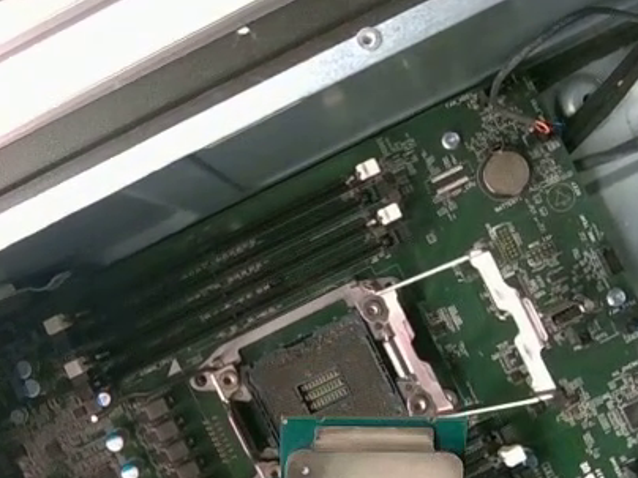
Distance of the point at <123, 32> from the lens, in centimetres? 30.7 cm
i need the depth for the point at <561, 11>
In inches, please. 8.8 in
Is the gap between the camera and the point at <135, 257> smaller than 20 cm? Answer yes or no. no
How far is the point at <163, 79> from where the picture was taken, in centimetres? 13.1 cm
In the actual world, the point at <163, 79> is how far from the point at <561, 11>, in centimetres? 15.7 cm
